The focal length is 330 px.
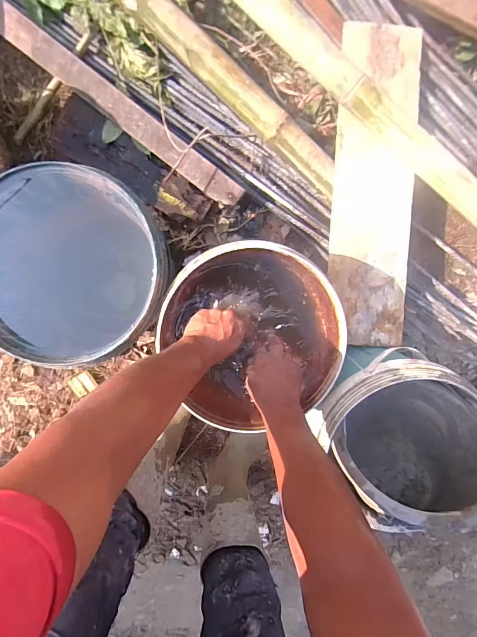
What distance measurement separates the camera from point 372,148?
0.66m

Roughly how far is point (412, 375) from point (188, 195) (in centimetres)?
60.7

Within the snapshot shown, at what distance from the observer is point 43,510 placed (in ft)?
0.64

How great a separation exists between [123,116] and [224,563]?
2.955ft

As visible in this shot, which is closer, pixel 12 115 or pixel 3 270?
pixel 3 270

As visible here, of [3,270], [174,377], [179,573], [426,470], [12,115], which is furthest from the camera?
[179,573]

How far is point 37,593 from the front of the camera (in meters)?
0.17

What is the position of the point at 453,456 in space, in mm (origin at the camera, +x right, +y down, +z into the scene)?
(392, 250, 604)

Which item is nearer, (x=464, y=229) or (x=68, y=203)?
(x=68, y=203)

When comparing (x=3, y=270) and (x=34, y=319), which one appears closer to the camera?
(x=3, y=270)

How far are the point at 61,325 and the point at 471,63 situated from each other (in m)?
1.10

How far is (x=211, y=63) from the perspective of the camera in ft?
2.15

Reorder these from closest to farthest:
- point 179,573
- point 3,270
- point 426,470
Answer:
1. point 3,270
2. point 426,470
3. point 179,573

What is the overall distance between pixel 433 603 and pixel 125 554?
110.4 cm

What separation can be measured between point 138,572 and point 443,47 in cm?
159.4

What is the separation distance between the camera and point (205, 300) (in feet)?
1.80

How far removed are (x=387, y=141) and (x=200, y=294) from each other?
477 mm

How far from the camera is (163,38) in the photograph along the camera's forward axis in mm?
659

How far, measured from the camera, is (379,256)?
680mm

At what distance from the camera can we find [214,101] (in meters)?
0.74

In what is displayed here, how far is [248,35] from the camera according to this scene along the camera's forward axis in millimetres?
767

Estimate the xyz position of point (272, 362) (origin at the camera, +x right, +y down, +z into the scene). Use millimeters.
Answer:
(54, 70, 534)

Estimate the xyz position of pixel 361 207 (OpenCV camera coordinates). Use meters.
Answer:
(0.248, -0.224, 0.671)
